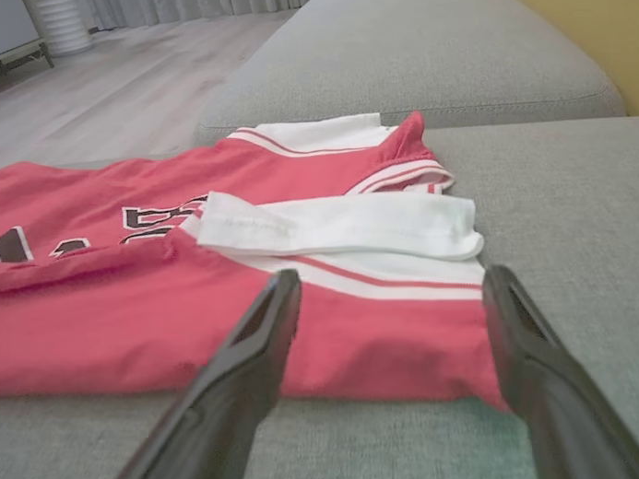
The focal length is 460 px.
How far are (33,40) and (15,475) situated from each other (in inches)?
123.03

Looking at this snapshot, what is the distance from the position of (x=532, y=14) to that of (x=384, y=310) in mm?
820

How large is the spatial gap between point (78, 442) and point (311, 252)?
0.113m

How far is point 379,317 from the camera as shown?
0.172m

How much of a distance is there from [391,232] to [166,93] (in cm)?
198.8

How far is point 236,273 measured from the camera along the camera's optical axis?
0.216 m

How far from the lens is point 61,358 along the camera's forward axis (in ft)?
0.627

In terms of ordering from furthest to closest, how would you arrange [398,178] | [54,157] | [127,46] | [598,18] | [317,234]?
[127,46]
[54,157]
[598,18]
[398,178]
[317,234]

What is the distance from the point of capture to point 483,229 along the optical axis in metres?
0.229

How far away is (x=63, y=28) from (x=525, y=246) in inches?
135.79

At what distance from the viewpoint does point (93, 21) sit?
3.713 m

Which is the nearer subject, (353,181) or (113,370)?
(113,370)

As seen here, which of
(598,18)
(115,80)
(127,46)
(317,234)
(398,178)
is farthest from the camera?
(127,46)

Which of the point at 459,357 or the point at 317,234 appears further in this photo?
the point at 317,234

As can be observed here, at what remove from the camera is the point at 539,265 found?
0.200 meters

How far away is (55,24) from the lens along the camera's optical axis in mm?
2928

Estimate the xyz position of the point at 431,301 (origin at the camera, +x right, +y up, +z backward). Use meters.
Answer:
(0.044, -0.025, -0.175)

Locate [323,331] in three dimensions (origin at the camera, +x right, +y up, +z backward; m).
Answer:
(0.002, -0.035, -0.176)

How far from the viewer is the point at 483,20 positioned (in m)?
0.720

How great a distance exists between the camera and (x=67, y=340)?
202 mm

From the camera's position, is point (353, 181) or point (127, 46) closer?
point (353, 181)

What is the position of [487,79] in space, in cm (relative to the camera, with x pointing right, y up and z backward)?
(19.9, 19.1, -52.2)

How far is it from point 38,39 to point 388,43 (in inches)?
108.63
